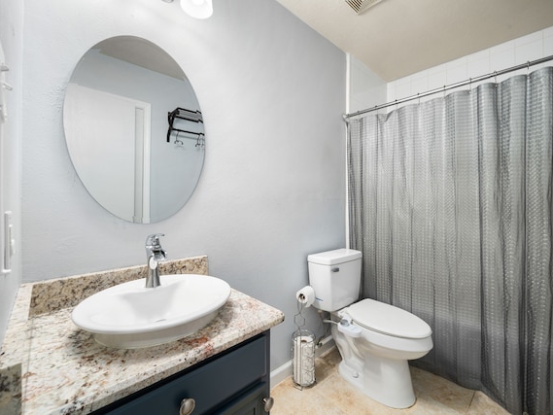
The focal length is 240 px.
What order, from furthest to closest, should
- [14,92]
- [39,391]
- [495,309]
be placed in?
[495,309], [14,92], [39,391]

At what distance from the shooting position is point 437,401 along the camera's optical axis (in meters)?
1.34

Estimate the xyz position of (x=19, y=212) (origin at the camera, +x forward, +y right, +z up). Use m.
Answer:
(0.77, -0.78, -0.01)

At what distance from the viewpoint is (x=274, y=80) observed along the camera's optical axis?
1470 mm

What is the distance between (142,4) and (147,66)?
24 cm

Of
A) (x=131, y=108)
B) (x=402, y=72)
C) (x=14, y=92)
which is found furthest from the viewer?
(x=402, y=72)

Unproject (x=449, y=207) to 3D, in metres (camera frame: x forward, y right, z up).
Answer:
(1.48, 1.08, 0.00)

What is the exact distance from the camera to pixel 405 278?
165 centimetres

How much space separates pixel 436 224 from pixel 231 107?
1.42 metres

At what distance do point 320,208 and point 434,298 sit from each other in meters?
0.94

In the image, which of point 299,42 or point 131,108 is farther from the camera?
point 299,42

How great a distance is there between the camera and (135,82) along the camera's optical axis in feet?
3.32

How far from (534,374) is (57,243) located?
2.22m

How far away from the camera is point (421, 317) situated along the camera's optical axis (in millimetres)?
1585

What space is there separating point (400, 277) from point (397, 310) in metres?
0.25

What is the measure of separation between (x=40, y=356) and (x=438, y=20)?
2443 millimetres

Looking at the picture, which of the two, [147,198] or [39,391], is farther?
[147,198]

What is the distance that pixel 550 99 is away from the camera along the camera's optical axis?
116 cm

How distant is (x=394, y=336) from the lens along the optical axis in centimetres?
125

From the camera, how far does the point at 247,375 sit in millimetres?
711

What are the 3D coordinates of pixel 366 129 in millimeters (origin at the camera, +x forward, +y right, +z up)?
(1819, 687, 586)

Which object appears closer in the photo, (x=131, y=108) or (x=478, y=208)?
(x=131, y=108)

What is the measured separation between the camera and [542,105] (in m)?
1.17
